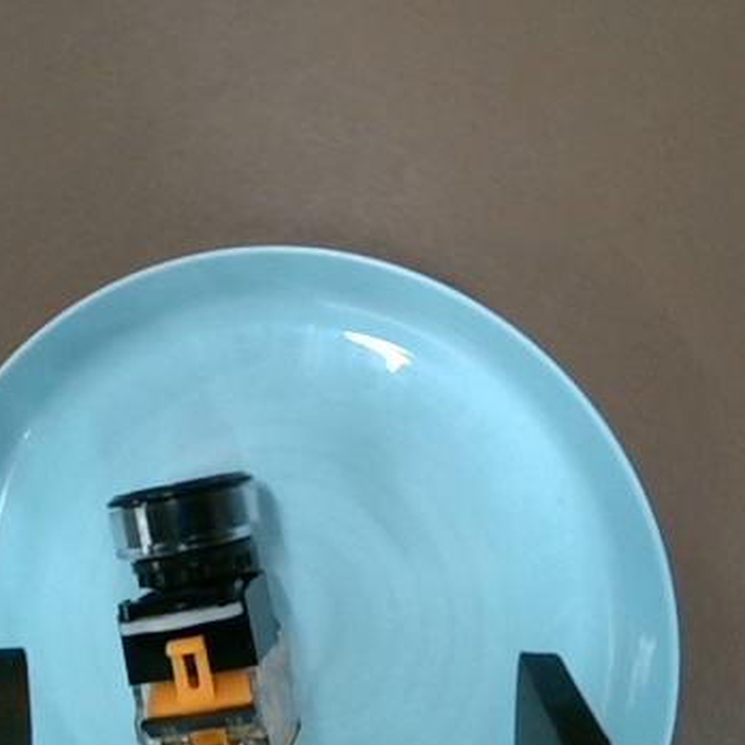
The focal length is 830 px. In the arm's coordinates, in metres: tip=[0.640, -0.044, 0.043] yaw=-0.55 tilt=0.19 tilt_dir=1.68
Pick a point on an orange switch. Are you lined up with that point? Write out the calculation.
Orange switch: at (193, 641)
Spot straight below the gripper: (304, 642)
Error right in the image ~ -0.020 m
Error up in the image ~ 0.008 m
Image right, in the arm's axes = (cos(yaw), sin(yaw)) = (cos(-0.55), sin(-0.55)) = (0.853, -0.523)
Image up, in the arm's axes = (-sin(yaw), cos(yaw)) = (0.523, 0.853)
Move = error right * image right + error up * image up = -0.020 * (0.853, -0.523) + 0.008 * (0.523, 0.853) = (-0.013, 0.017) m
Goal = tip + move = (0.640, -0.044) + (-0.013, 0.017) = (0.627, -0.027) m
Distance to move = sqrt((-0.013)**2 + 0.017**2) = 0.021 m
Lined up (within 0.02 m)? 0.021 >= 0.02, so no
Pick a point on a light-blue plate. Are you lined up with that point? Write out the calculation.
Light-blue plate: at (489, 502)
Spot straight below the gripper: (304, 642)
Error right in the image ~ 0.046 m
Error up in the image ~ 0.035 m
Image right, in the arm's axes = (cos(yaw), sin(yaw)) = (cos(-0.55), sin(-0.55)) = (0.853, -0.523)
Image up, in the arm's axes = (-sin(yaw), cos(yaw)) = (0.523, 0.853)
Move = error right * image right + error up * image up = 0.046 * (0.853, -0.523) + 0.035 * (0.523, 0.853) = (0.058, 0.006) m
Goal = tip + move = (0.640, -0.044) + (0.058, 0.006) = (0.698, -0.038) m
Distance to move = sqrt(0.058**2 + 0.006**2) = 0.058 m
Lined up (within 0.02 m)? 0.058 >= 0.02, so no
